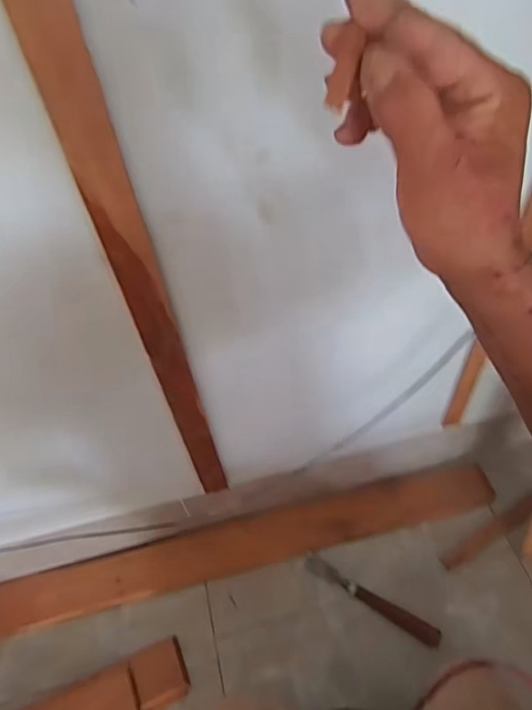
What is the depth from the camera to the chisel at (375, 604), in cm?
98.0
